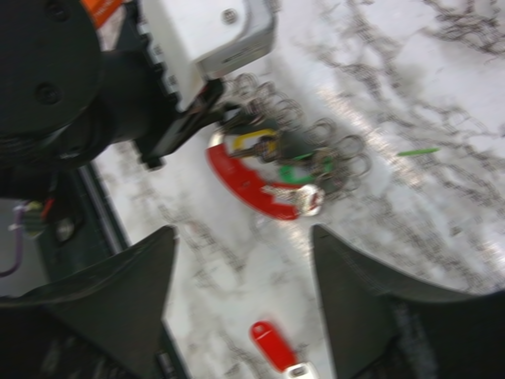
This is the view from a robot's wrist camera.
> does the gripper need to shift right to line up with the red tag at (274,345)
Yes.
